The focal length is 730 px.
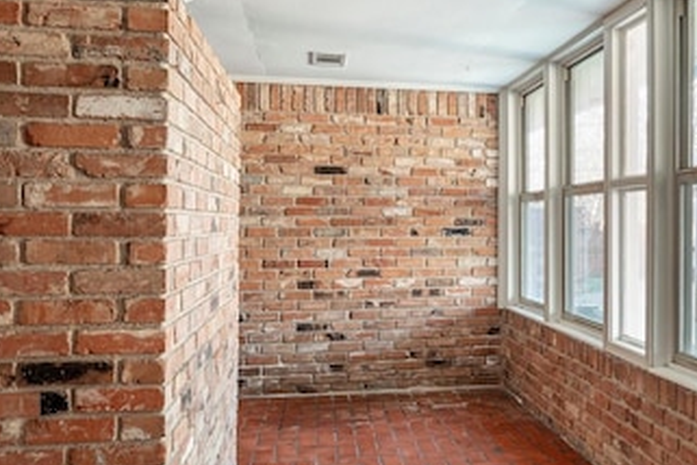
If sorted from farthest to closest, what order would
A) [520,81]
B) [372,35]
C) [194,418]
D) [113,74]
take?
[520,81] → [372,35] → [194,418] → [113,74]

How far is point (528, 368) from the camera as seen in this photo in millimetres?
5046

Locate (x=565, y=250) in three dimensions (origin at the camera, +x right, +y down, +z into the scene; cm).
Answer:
(146, 12, 473)

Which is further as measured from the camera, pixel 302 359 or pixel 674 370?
pixel 302 359

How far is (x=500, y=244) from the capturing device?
5.80m

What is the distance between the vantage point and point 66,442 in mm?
2179

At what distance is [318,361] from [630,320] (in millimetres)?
2726

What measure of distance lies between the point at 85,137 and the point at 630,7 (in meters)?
2.58

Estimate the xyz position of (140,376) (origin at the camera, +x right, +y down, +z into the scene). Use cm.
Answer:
(-57, 41, 218)

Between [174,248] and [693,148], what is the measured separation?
86.6 inches

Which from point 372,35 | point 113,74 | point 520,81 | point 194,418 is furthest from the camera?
point 520,81

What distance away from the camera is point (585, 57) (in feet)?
14.5

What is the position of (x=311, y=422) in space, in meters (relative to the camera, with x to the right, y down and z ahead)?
(-0.23, 1.28, 4.97)

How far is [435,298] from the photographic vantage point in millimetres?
5816

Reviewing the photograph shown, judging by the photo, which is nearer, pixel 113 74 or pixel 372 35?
pixel 113 74

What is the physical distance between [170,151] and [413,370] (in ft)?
12.8

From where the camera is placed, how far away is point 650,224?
322cm

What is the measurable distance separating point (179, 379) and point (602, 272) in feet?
8.55

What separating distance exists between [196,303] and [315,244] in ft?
10.2

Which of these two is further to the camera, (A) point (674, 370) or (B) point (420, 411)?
(B) point (420, 411)

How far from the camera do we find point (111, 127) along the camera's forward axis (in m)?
2.20

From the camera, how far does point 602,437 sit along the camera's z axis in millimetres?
3678

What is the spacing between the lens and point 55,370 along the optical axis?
7.16 feet
